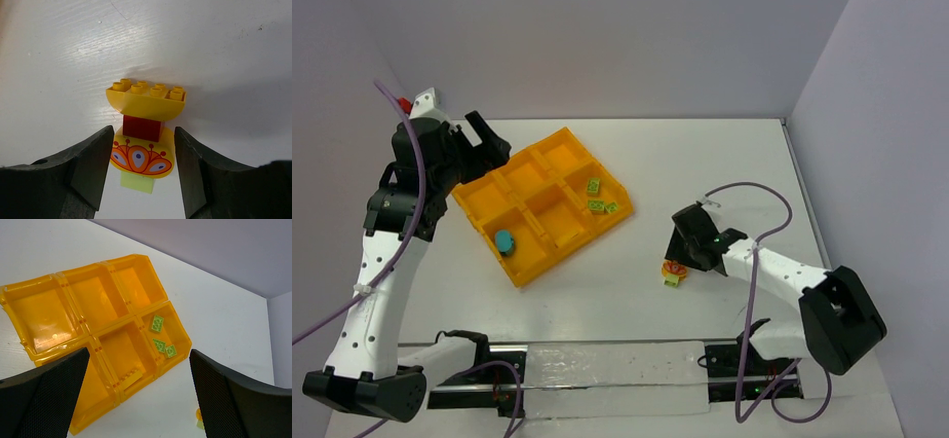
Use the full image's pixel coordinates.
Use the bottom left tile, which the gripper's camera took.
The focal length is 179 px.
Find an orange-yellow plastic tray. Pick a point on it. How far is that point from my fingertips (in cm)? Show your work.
Where the fingertips would meet: pixel (138, 351), depth: about 14.9 cm
Orange-yellow plastic tray: pixel (27, 288), depth: about 39.8 cm
Ahead = object depth - fingertip depth = 39.8 - 14.9 = 24.9 cm
Right of the fingertips: about -25.9 cm
Down from the fingertips: about -11.1 cm
Total distance = sqrt(ahead^2 + right^2 + down^2) = sqrt(24.9^2 + (-25.9)^2 + (-11.1)^2) = 37.6 cm
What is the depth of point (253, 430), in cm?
6.5
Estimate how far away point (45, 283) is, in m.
0.417
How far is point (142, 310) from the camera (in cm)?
45.9
